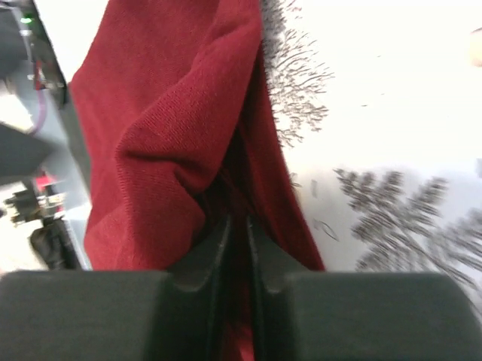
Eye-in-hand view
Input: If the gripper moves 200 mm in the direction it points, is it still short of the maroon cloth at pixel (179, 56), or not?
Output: no
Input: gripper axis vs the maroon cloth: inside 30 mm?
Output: no
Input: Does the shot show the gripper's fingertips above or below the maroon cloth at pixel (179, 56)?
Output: below
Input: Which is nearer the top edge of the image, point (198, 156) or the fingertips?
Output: point (198, 156)
